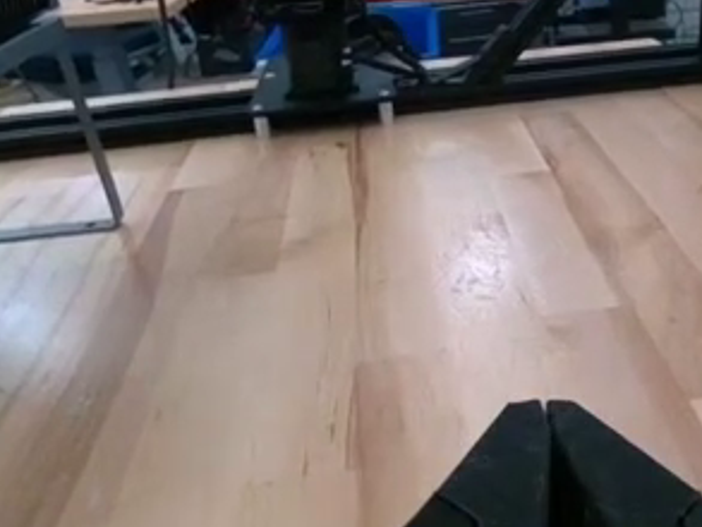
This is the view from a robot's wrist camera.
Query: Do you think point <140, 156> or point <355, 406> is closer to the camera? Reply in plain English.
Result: Point <355, 406> is closer.
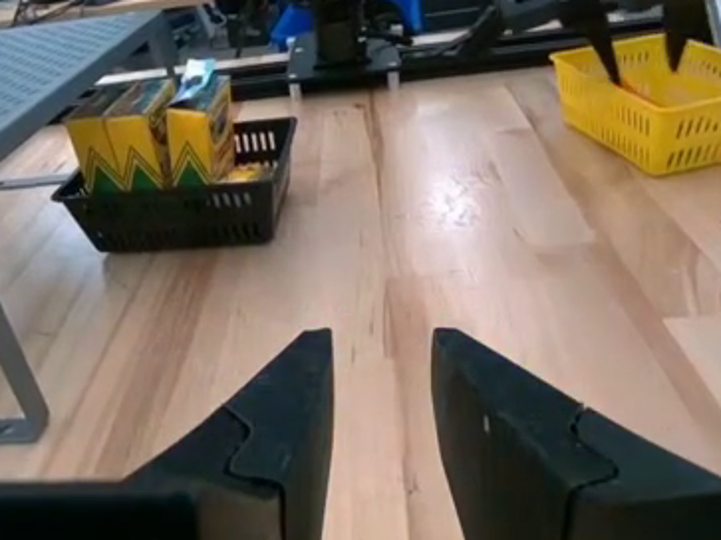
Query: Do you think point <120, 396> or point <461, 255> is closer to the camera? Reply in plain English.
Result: Point <120, 396> is closer.
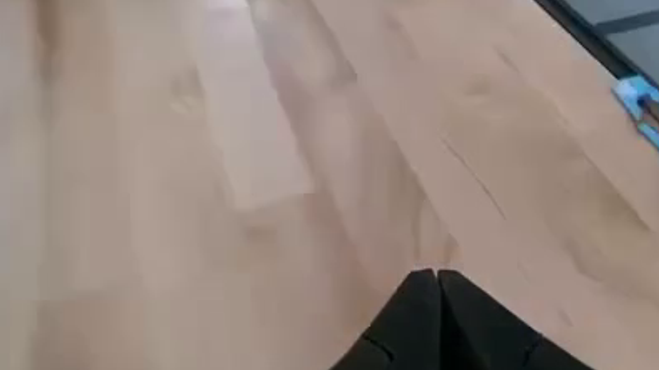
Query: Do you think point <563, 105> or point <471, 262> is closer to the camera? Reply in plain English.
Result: Point <471, 262> is closer.
